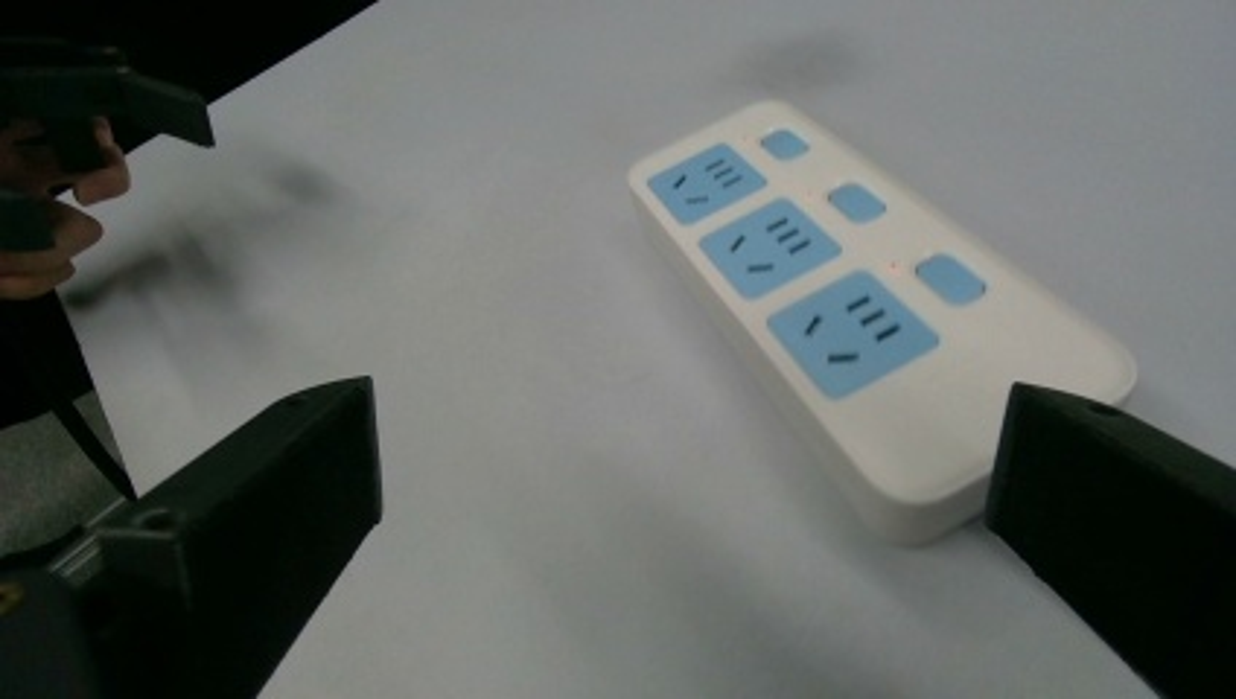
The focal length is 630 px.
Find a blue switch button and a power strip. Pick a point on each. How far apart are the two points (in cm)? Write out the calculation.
Blue switch button: pixel (945, 275), depth ≈ 17.1 cm
Power strip: pixel (890, 327), depth ≈ 16.7 cm
Difference in the image plane ≈ 2.2 cm
Depth difference = 17.1 - 16.7 = 0.4 cm
Straight-line distance = sqrt(difference in the image plane^2 + depth difference^2) = sqrt(2.2^2 + 0.4^2) = 2.2 cm
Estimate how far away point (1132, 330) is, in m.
0.180
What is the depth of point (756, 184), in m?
0.217
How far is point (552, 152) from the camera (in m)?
0.319
